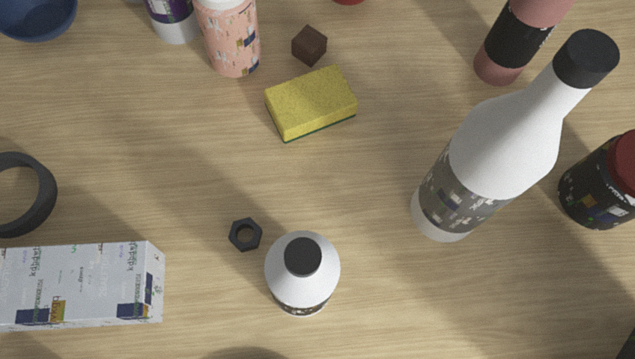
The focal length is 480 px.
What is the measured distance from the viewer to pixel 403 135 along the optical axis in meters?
0.585

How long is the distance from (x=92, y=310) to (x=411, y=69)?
454 mm

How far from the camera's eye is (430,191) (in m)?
0.471

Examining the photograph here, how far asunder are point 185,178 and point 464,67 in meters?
0.377

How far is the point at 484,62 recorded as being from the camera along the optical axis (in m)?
0.594

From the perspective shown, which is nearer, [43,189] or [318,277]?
[318,277]

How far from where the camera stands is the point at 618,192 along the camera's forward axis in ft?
1.545

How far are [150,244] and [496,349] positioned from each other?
14.42 inches

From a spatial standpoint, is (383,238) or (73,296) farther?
(383,238)

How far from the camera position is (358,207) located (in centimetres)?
55.0

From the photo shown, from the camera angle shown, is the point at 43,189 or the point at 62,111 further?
the point at 62,111

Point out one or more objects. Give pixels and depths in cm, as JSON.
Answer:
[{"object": "sponge", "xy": [310, 102], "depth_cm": 56.1}, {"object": "bottle", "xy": [302, 272], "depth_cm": 37.1}, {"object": "bowl", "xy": [36, 19], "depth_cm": 62.1}]

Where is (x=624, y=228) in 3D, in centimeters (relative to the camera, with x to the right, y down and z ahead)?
(35.1, 5.6, 55.4)

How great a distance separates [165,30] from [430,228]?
0.396 m

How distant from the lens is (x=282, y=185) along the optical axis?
0.556 m

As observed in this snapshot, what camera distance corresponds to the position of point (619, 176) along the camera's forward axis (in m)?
0.461

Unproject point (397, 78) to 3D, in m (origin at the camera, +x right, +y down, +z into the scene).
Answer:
(0.101, -0.129, 0.614)

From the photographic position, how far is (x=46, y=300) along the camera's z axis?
1.428 ft
